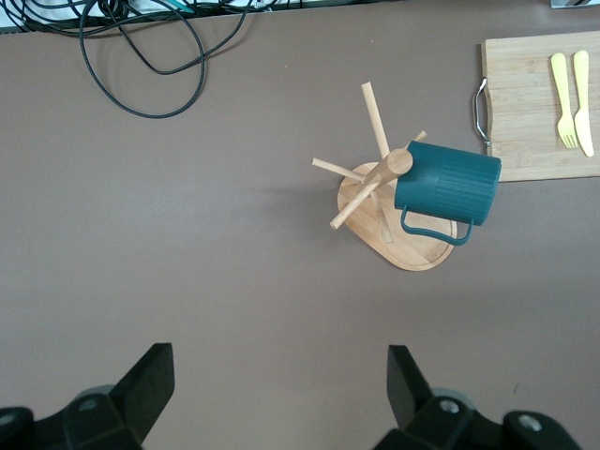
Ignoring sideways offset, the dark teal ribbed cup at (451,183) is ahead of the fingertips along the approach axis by 21.6 centimetres.
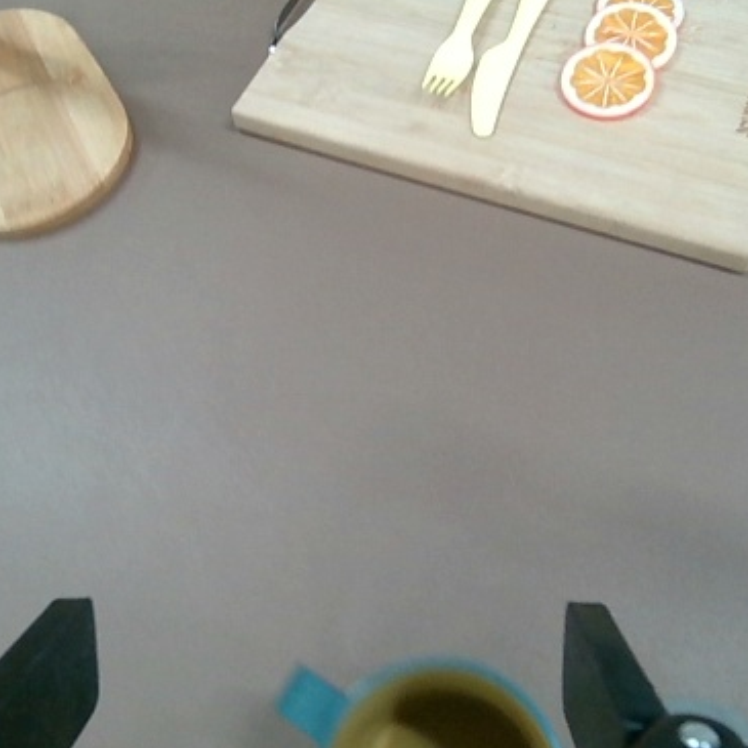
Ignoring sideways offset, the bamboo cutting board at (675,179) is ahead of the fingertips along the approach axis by 30.3 centimetres.
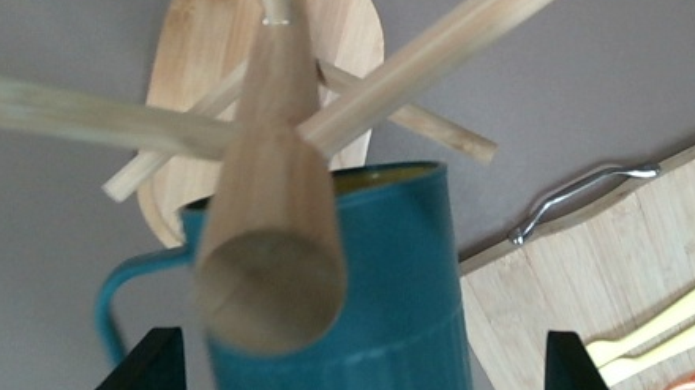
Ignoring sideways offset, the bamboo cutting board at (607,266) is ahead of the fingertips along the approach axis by 28.2 centimetres.
